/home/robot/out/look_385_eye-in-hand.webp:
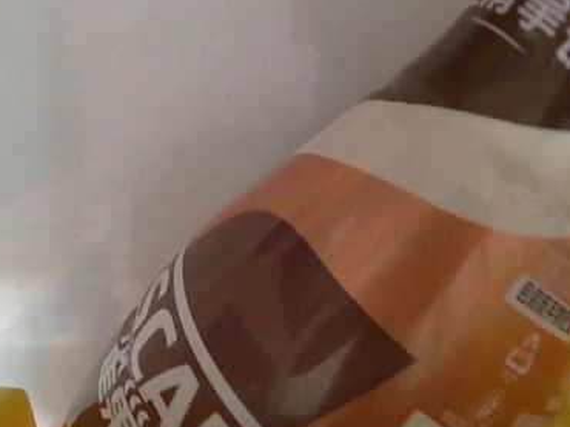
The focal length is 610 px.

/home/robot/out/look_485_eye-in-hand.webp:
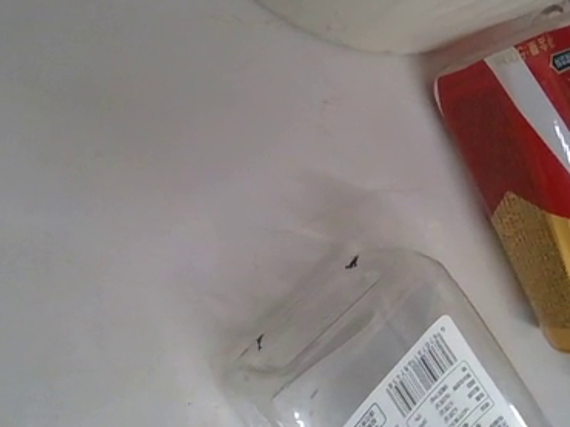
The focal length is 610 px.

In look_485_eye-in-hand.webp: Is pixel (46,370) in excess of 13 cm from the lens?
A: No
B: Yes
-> B
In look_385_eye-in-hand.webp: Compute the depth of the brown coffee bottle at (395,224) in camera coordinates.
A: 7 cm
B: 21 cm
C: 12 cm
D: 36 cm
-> A
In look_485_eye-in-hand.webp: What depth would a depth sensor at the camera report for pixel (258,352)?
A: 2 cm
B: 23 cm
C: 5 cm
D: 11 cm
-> B
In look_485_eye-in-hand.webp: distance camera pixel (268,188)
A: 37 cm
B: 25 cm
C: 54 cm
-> B
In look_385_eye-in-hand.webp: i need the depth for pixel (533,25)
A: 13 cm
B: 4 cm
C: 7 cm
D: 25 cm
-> C
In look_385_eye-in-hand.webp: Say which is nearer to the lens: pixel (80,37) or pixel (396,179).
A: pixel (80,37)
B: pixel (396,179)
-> B
